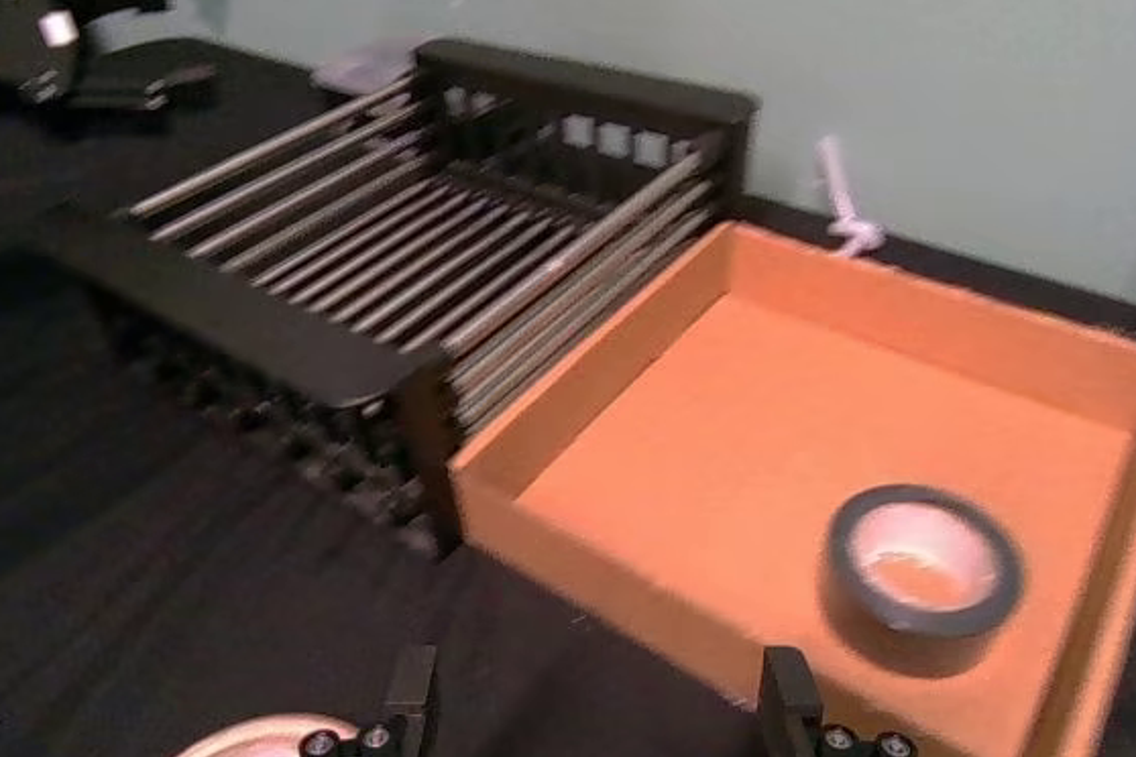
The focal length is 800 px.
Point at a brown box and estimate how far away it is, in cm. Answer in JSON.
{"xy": [664, 479], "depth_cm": 31.8}
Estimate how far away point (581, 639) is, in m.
0.268
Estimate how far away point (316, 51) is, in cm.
70.9
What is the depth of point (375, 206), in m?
0.477
